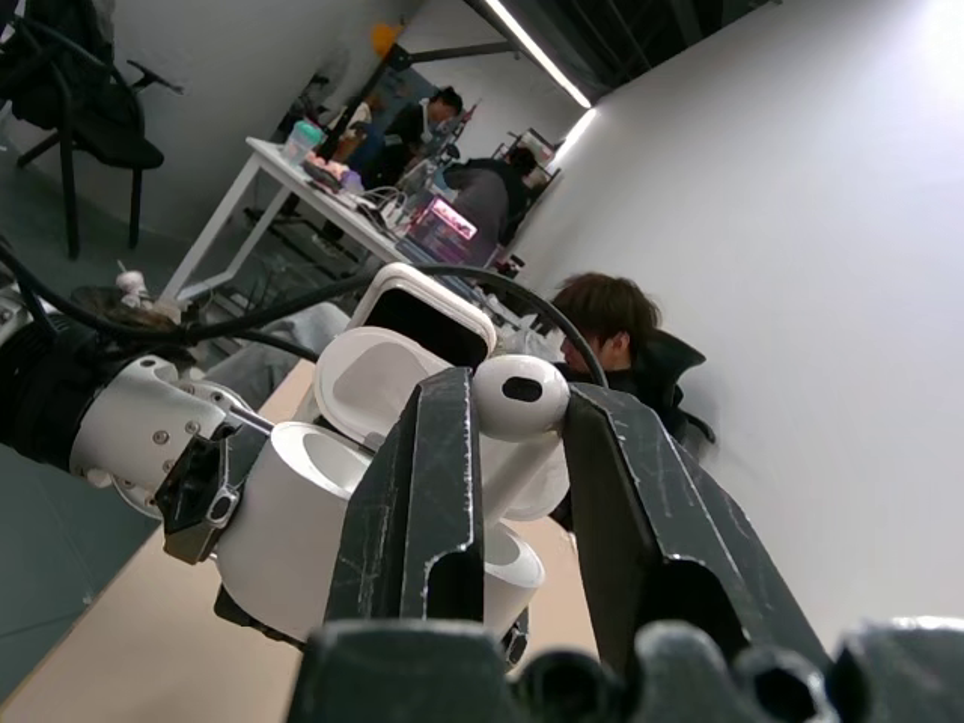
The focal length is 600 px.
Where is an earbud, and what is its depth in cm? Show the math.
Location: (520, 392)
Edges: (521, 356), (521, 440)
Size in the image = 440 - 356 = 84 px
Physical size ≈ 1.4 cm
Distance = focal length · physical size / size in the image = 600 · 1.4 / 84 = 10.0 cm
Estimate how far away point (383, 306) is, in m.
0.191
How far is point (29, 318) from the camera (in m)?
0.246
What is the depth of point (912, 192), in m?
1.212
